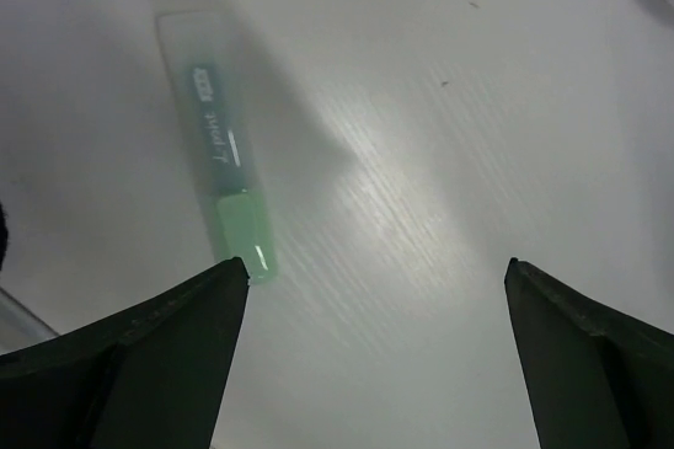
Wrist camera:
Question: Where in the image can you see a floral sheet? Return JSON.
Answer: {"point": null}

